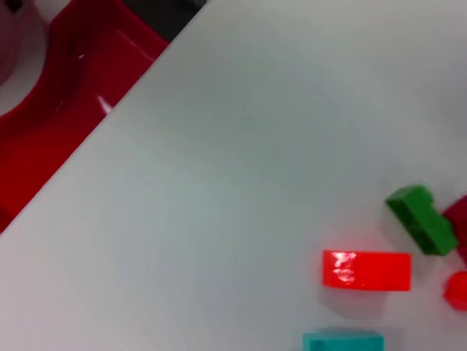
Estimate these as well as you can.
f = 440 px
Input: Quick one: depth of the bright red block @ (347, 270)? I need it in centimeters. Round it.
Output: 18 centimeters
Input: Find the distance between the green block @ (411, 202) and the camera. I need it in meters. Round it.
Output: 0.19 meters
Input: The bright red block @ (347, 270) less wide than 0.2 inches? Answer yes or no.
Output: no
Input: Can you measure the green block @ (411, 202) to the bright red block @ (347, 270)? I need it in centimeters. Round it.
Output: 4 centimeters
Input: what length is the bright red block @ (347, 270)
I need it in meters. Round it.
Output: 0.03 meters
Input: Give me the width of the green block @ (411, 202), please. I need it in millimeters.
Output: 15 millimeters
